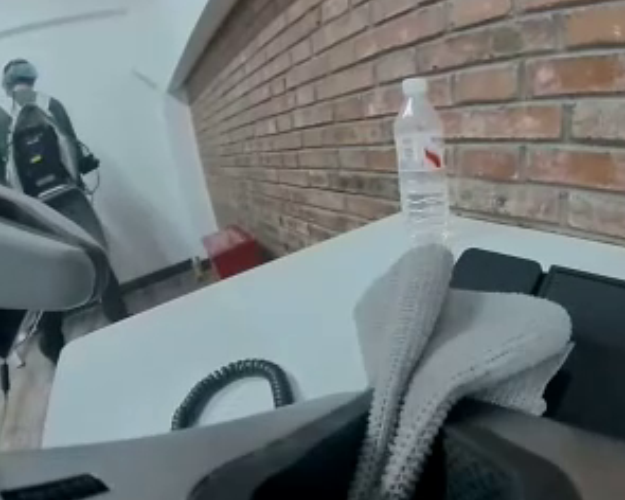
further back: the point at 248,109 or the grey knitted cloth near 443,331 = the point at 248,109
